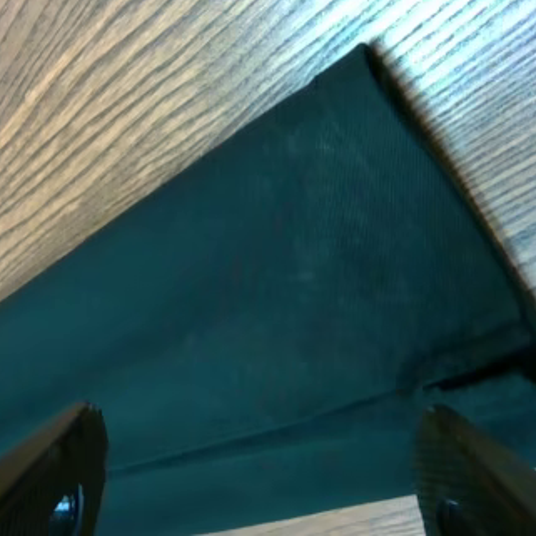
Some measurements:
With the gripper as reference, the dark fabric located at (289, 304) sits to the right.
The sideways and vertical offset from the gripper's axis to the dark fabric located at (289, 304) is 1.3 centimeters to the right and 5.0 centimeters down.
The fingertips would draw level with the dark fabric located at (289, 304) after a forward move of 12.1 centimeters.
